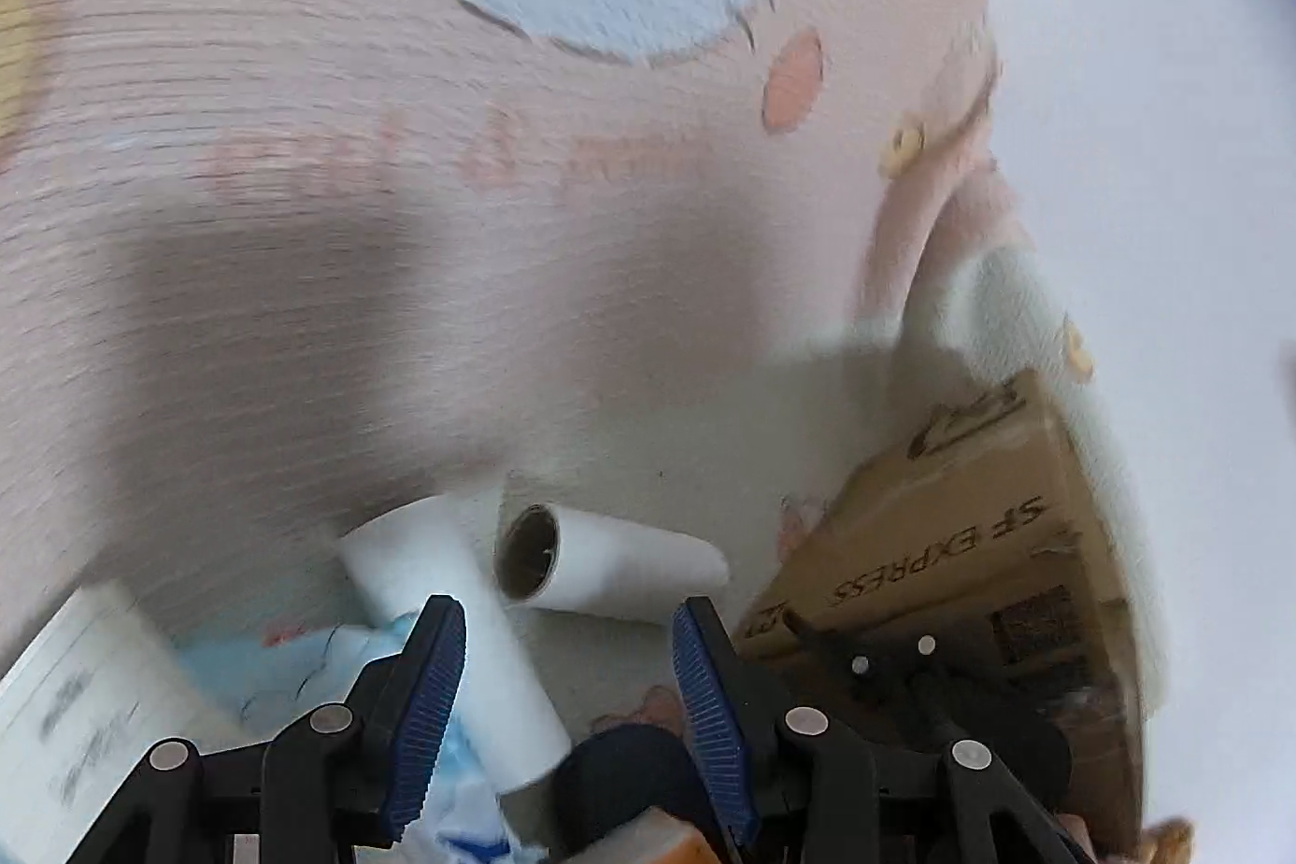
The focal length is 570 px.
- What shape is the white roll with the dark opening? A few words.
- A hollow cylinder
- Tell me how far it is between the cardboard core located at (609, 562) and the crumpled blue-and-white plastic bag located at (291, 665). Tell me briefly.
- I'd say 12.6 centimetres.
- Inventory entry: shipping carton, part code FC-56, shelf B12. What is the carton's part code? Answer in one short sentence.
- The carton's part code is FC-56.
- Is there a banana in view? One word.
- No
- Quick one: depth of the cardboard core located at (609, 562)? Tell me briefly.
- I'd say 22.4 centimetres.
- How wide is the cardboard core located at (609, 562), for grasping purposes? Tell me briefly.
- Probably around 4.3 centimetres.
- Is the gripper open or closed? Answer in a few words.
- It is open.
